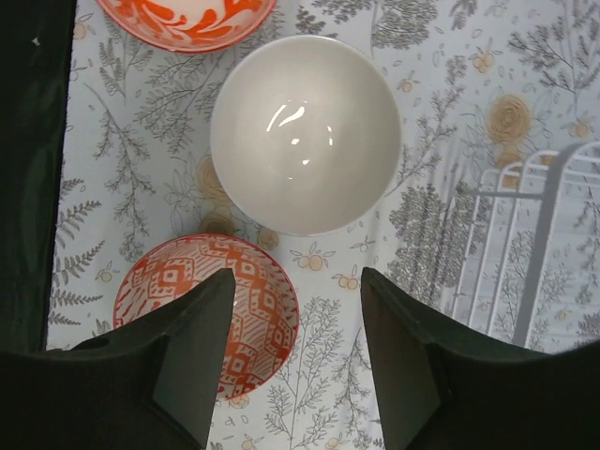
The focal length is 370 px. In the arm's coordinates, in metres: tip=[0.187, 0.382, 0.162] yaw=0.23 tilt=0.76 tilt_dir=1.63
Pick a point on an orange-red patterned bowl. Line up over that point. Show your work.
Orange-red patterned bowl: at (263, 332)
Spot straight below the gripper: (270, 229)
Offset right in the picture ≈ -0.006 m
Offset up in the picture ≈ -0.075 m
Picture right, in the arm's axes = (cos(yaw), sin(yaw)) = (cos(0.23), sin(0.23)) = (0.974, 0.228)
Picture up, in the arm's axes = (-sin(yaw), cos(yaw)) = (-0.228, 0.974)
Move = offset right · picture right + offset up · picture up = -0.006 · (0.974, 0.228) + (-0.075) · (-0.228, 0.974) = (0.011, -0.074) m
New position = tip + move = (0.187, 0.382) + (0.011, -0.074) = (0.198, 0.308) m
Length of the move = √(0.011² + (-0.074)²) = 0.075 m
Lined up already (within 0.02 m)? 0.075 ≥ 0.02, so no
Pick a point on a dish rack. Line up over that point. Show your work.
Dish rack: at (555, 269)
Spot straight below the gripper: (270, 229)
Offset right in the picture ≈ 0.262 m
Offset up in the picture ≈ -0.040 m
Picture right, in the arm's axes = (cos(yaw), sin(yaw)) = (cos(0.23), sin(0.23)) = (0.974, 0.228)
Picture up, in the arm's axes = (-sin(yaw), cos(yaw)) = (-0.228, 0.974)
Move = offset right · picture right + offset up · picture up = 0.262 · (0.974, 0.228) + (-0.040) · (-0.228, 0.974) = (0.264, 0.021) m
New position = tip + move = (0.187, 0.382) + (0.264, 0.021) = (0.451, 0.403) m
Length of the move = √(0.264² + 0.021²) = 0.265 m
Lined up already (within 0.02 m)? 0.265 ≥ 0.02, so no
